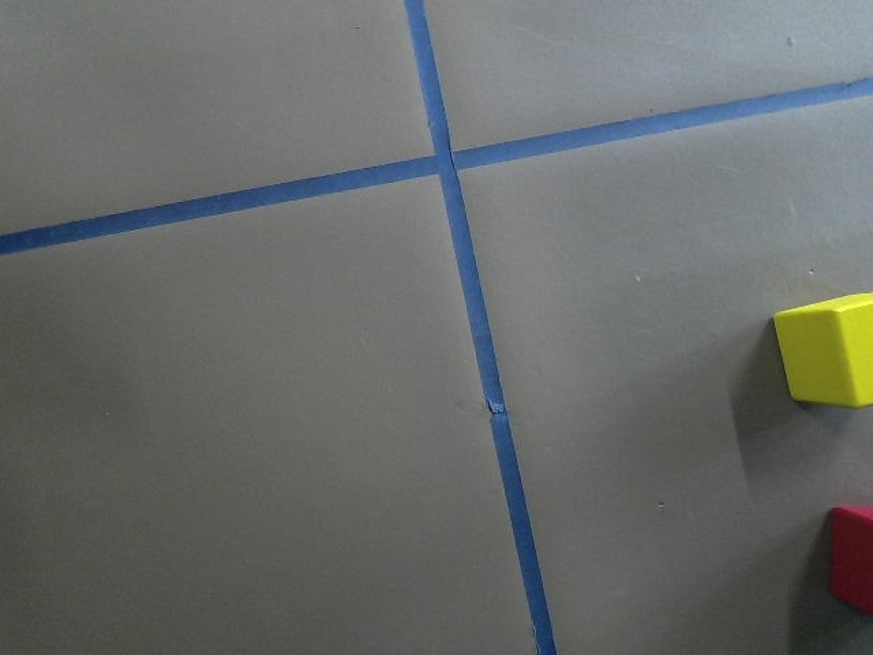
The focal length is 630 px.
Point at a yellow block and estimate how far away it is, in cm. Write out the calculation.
Position in the image: (825, 337)
Edge pixels: (823, 302), (823, 403)
Size in pixels = 403 - 302 = 101 px
True size ≈ 5.1 cm
Distance from the camera = focal length × true size / size in pixels = 630 × 5.1 / 101 = 31.8 cm
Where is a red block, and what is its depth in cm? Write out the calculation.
Position in the image: (850, 521)
Edge pixels: (851, 506), (851, 605)
Size in pixels = 605 - 506 = 99 px
True size ≈ 5.3 cm
Distance from the camera = focal length × true size / size in pixels = 630 × 5.3 / 99 = 33.7 cm
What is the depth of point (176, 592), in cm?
32.1
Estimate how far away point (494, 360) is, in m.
0.338
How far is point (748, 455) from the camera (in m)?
0.349
